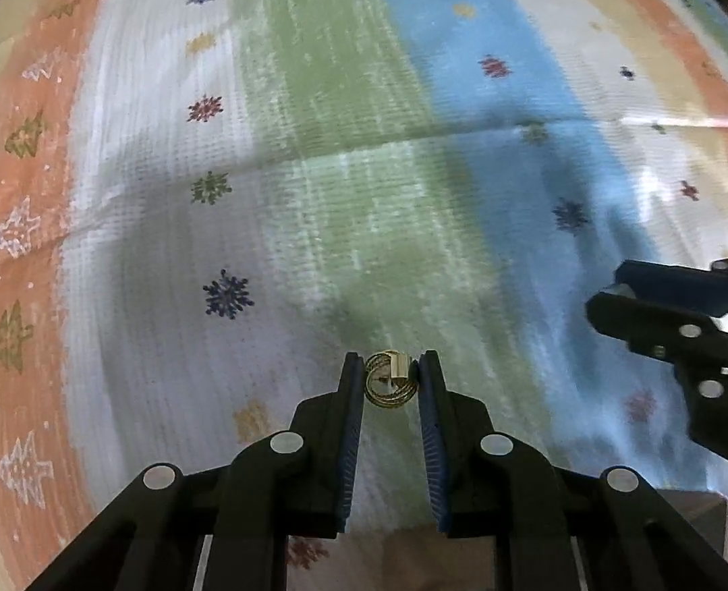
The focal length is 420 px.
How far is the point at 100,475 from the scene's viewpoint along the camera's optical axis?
0.150 meters

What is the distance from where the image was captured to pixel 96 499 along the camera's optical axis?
5.72 inches

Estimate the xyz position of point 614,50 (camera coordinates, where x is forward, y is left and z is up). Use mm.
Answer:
(273, -223, 216)

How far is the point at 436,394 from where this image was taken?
0.098 meters

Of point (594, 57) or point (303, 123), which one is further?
point (594, 57)

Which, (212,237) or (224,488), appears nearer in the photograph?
(224,488)

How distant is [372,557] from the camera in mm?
159

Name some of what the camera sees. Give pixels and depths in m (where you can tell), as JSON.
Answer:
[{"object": "striped cloth", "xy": [314, 90], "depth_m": 0.221}, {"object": "small gold coiled ring", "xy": [389, 386]}]

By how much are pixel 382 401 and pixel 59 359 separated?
0.162 metres

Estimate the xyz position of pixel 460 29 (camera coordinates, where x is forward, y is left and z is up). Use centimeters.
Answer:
(25.0, -6.8, 19.2)

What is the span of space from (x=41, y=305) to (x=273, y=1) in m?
0.252

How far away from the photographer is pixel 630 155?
23.7 centimetres

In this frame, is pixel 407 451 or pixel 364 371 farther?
pixel 407 451

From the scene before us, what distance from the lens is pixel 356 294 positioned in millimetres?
194

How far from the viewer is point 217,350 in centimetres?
17.7

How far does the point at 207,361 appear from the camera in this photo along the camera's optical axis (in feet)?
0.573

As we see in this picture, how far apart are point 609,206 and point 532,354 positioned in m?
0.113

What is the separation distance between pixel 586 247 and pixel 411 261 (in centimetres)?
10.5
